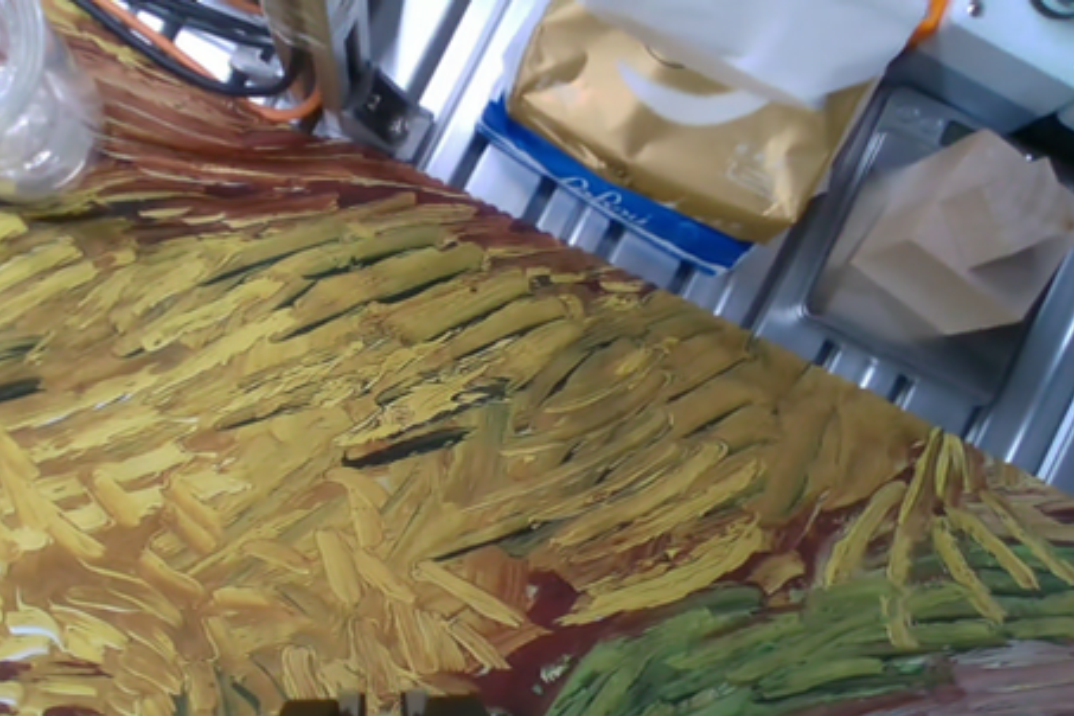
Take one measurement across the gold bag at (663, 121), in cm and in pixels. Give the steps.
True size ≈ 13.4 cm
Edges: (514, 79), (826, 168)
Apparent size = sqrt((826 - 514)^2 + (168 - 79)^2) = 324 px
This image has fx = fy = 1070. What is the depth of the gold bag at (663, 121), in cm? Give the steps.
Distance = focal length * true size / apparent size = 1070 * 13.4 / 324 = 44.3 cm
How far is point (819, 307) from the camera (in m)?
0.511
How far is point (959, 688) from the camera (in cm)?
51.8
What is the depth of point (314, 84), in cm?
46.2
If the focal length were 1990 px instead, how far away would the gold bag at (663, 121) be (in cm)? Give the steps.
Distance = focal length * true size / apparent size = 1990 * 13.4 / 324 = 82.3 cm
